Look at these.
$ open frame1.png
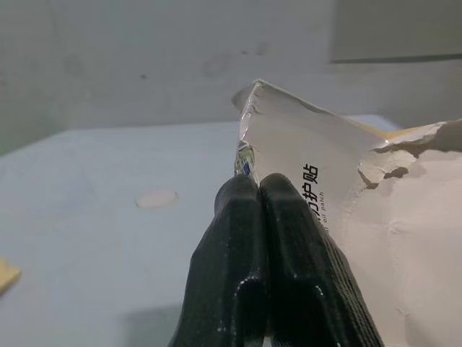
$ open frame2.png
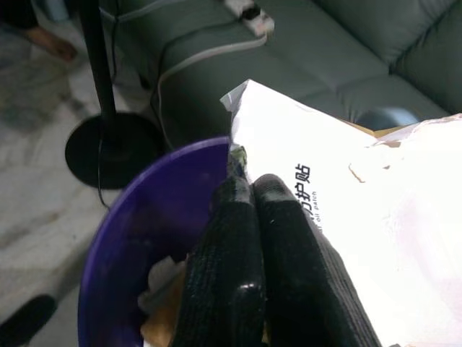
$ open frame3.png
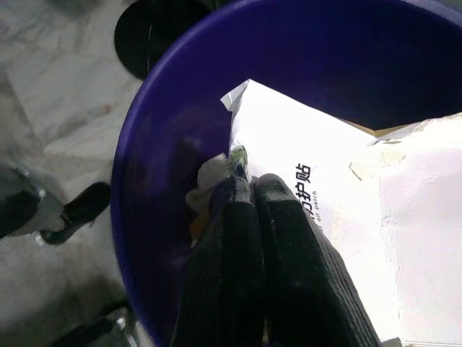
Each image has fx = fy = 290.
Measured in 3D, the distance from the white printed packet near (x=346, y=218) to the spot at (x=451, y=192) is 45 mm.
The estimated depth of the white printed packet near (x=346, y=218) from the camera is 121 mm.
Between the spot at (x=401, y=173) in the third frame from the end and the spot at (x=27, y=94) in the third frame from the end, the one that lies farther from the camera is the spot at (x=27, y=94) in the third frame from the end.
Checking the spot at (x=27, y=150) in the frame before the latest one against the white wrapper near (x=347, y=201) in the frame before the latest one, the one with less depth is the white wrapper near (x=347, y=201) in the frame before the latest one.
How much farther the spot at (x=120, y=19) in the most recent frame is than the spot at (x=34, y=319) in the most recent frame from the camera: 198 mm.
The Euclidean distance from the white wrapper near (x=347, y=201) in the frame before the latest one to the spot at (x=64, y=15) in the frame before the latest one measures 1416 mm.
